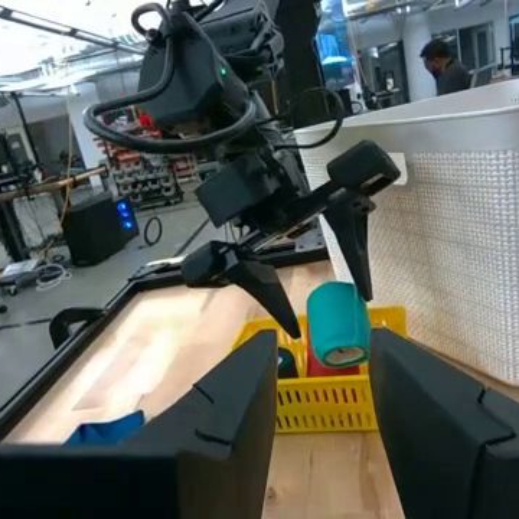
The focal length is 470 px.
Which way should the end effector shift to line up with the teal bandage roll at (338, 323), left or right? I'm going with right.
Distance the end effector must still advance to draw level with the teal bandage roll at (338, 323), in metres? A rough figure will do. That'd be 0.22 m.
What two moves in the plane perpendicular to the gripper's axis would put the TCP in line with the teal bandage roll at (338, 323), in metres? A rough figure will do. It's 0.03 m right and 0.10 m down in the gripper's frame.
